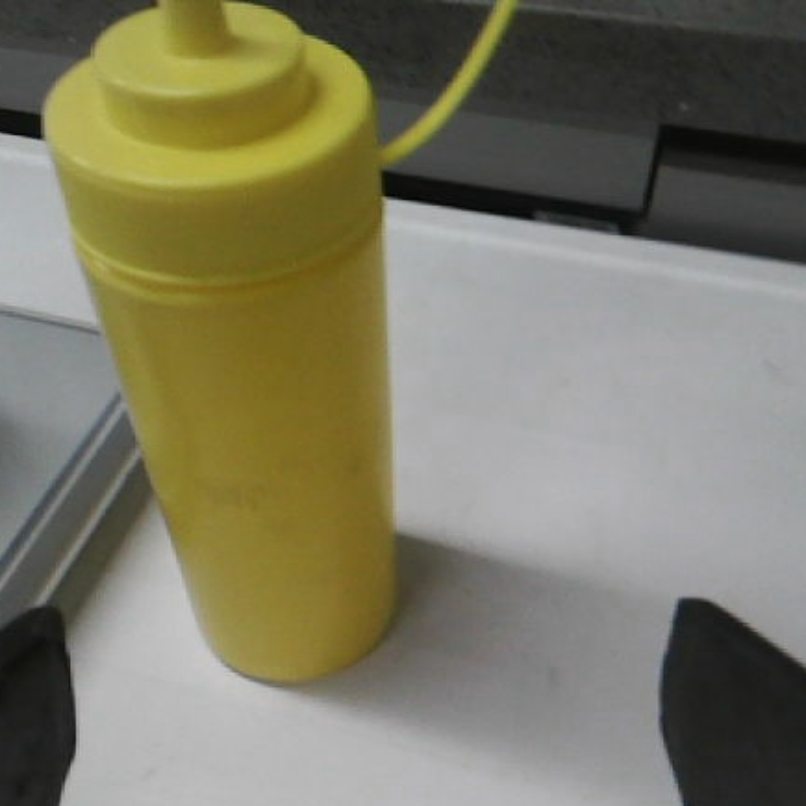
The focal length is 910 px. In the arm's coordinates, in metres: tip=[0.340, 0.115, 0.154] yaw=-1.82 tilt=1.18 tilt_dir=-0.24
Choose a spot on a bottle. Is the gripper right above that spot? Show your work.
Bottle: pixel (214, 130)
Where the gripper would land: below the image
Error right in the image ≈ -0.027 m
Error up in the image ≈ 0.080 m
Image right, in the arm's axes = (cos(yaw), sin(yaw)) = (cos(-1.82), sin(-1.82)) = (-0.247, -0.969)
Image up, in the arm's axes = (-sin(yaw), cos(yaw)) = (0.969, -0.247)
Move = error right * image right + error up * image up = -0.027 * (-0.247, -0.969) + 0.080 * (0.969, -0.247) = (0.084, 0.006) m
Target = tip + move = (0.340, 0.115) + (0.084, 0.006) = (0.424, 0.121) m
Distance to move = sqrt(0.084^2 + 0.006^2) = 0.084 m
Lined up (within 0.02 m)? 0.084 >= 0.02, so no
